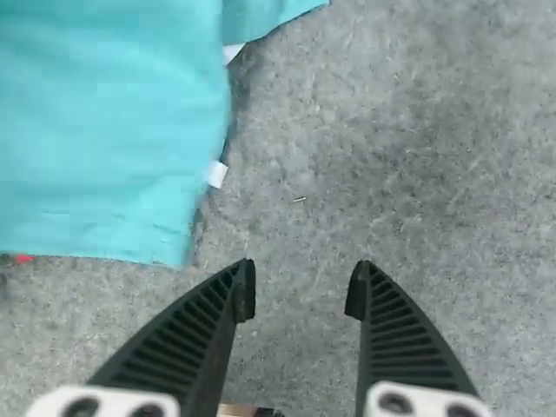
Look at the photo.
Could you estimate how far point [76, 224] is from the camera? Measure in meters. 0.225
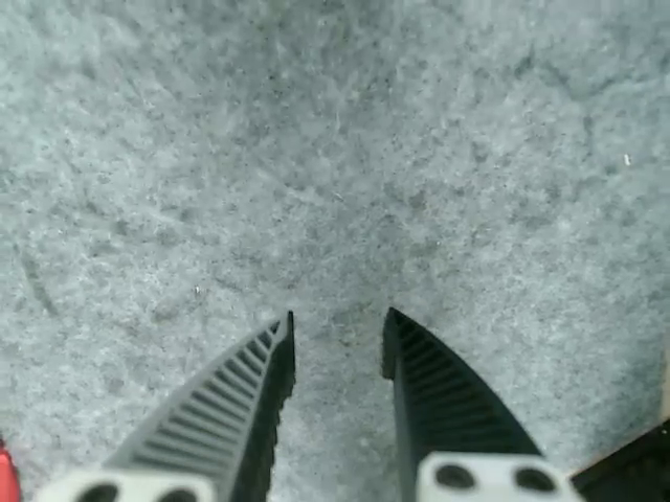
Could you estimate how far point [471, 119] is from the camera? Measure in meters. 0.144
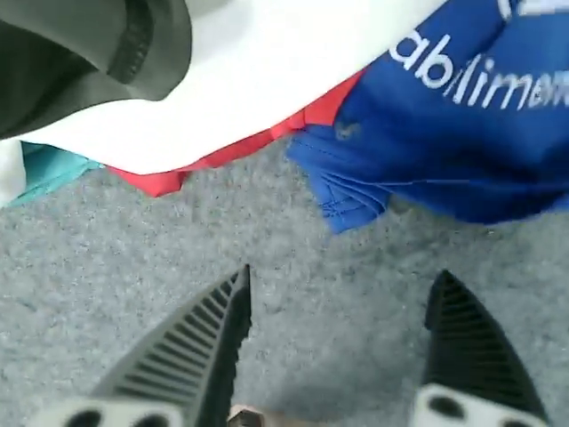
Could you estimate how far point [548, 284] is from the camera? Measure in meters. 0.240
